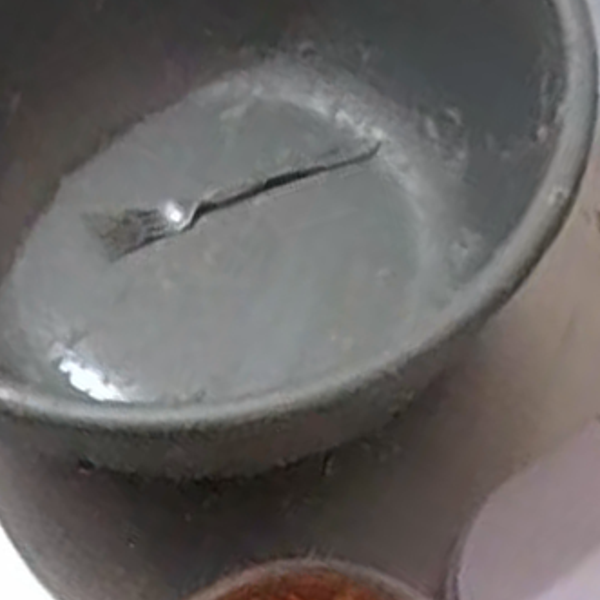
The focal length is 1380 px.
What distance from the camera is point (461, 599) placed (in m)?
0.643

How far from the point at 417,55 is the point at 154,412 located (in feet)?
1.055

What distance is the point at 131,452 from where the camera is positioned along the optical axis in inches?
25.06

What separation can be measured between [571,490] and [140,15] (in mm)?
374

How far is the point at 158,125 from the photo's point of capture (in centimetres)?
83.3

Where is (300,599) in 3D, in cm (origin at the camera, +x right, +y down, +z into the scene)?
(0.0, 14.4, 65.4)

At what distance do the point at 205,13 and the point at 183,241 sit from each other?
142mm

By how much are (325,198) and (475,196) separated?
88mm

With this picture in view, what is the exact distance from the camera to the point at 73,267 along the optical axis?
0.786 meters

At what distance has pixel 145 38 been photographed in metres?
0.826

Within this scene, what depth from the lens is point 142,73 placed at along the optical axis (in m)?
0.831

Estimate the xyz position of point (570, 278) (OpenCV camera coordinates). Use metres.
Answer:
(0.148, -0.011, 0.764)

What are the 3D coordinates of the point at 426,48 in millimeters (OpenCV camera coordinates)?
(71, -140, 790)

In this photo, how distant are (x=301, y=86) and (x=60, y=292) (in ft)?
0.635

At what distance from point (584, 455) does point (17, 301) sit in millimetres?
322

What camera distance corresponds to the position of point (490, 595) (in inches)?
25.35

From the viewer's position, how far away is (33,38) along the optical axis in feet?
2.600

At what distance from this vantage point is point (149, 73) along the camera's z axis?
0.833m
